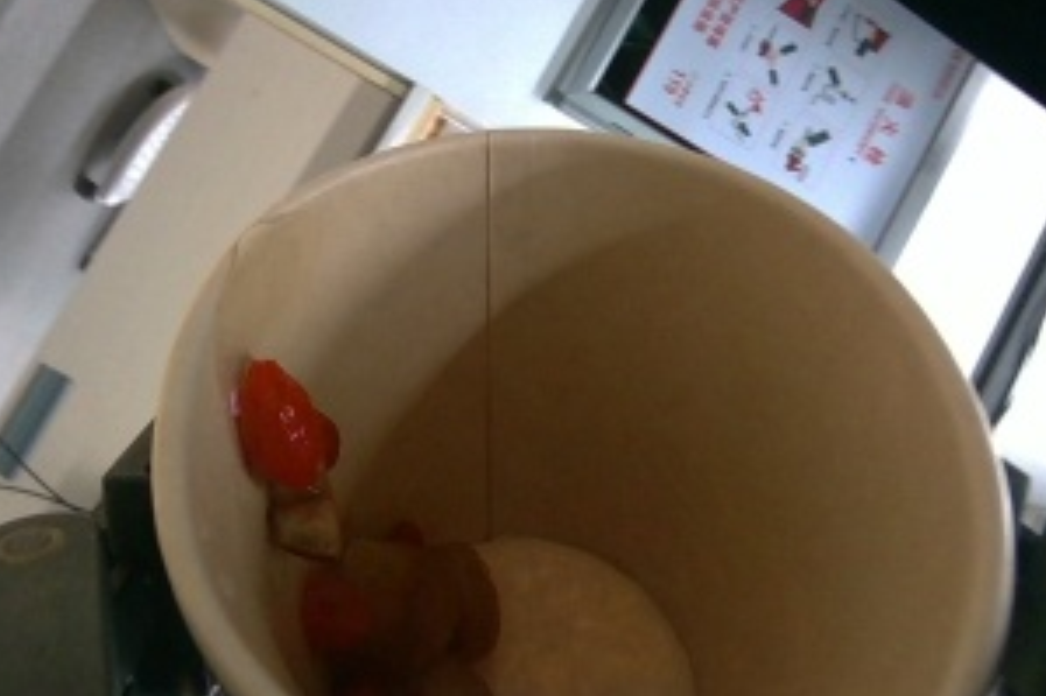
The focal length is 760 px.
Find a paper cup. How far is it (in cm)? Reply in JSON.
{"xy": [624, 365], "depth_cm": 12.9}
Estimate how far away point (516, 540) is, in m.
0.163
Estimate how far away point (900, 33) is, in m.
1.534
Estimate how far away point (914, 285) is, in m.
1.564
